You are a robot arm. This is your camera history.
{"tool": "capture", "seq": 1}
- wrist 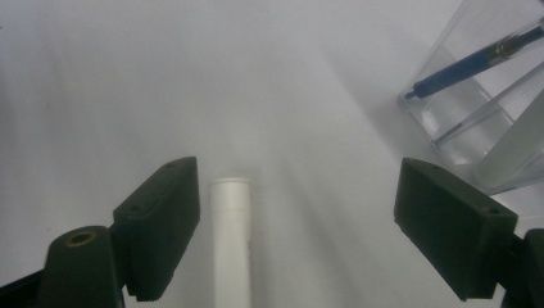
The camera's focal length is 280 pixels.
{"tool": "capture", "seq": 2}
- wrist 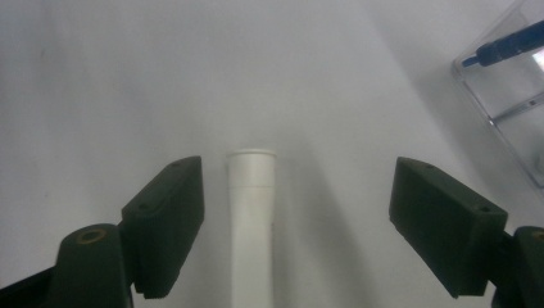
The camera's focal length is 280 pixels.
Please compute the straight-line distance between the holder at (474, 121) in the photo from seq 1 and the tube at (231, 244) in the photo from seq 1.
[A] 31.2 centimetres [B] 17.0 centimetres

B

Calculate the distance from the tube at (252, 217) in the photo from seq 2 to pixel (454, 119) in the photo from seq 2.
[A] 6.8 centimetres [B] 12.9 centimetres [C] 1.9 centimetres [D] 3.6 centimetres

B

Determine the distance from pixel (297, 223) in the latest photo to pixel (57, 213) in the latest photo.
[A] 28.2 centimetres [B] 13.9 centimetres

B

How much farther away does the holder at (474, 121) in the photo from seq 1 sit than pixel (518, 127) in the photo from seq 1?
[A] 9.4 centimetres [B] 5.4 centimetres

B

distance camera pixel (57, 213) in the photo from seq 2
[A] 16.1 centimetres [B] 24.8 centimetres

A

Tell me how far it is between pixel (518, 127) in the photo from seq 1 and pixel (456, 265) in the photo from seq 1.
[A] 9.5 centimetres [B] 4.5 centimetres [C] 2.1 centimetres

A

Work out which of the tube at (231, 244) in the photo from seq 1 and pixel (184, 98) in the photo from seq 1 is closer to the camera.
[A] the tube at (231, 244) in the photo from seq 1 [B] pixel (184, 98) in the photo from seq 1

A

